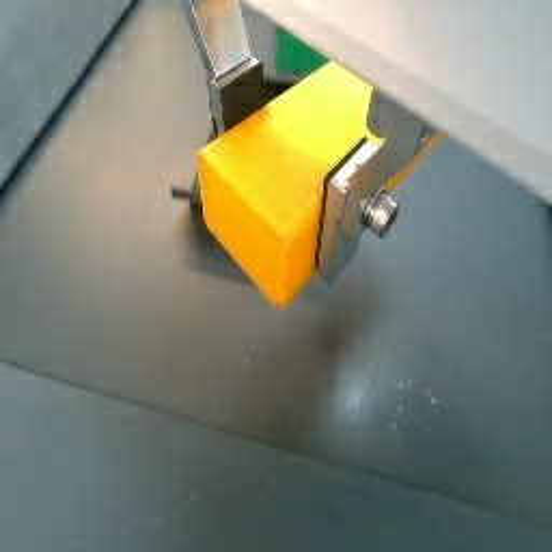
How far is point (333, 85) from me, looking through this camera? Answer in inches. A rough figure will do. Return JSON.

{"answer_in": 6}

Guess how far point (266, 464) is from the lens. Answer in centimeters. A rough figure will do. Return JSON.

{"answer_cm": 20}

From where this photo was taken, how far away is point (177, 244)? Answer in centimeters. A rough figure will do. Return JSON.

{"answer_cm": 29}

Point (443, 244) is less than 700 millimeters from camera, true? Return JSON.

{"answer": true}

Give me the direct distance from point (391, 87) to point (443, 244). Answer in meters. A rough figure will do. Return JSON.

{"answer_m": 0.25}

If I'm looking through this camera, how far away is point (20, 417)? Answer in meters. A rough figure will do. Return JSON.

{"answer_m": 0.20}

